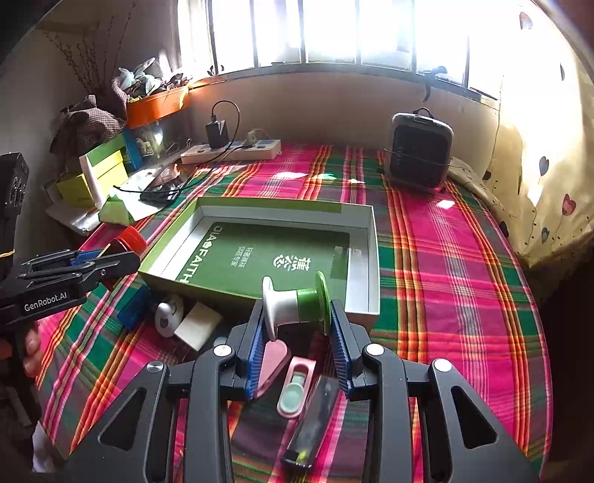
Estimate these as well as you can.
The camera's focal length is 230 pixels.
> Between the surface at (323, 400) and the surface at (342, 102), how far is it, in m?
Somewhere around 0.588 metres.
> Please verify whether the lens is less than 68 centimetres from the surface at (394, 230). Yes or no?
Yes
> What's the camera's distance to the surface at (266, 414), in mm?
It's about 139 millimetres away.
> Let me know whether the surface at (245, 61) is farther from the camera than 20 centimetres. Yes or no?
Yes
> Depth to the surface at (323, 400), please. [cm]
Around 13.8 centimetres.
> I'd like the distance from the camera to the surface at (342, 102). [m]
0.475 metres, roughly.
